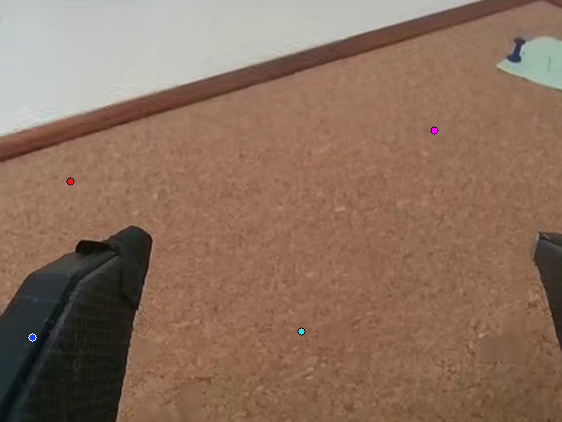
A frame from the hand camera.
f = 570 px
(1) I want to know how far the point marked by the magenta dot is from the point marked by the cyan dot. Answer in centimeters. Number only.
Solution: 12.9
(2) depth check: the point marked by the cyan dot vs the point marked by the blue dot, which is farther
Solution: point marked by the cyan dot
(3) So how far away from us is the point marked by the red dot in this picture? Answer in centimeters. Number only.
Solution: 25.2
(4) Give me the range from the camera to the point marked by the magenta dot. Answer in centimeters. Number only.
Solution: 26.5
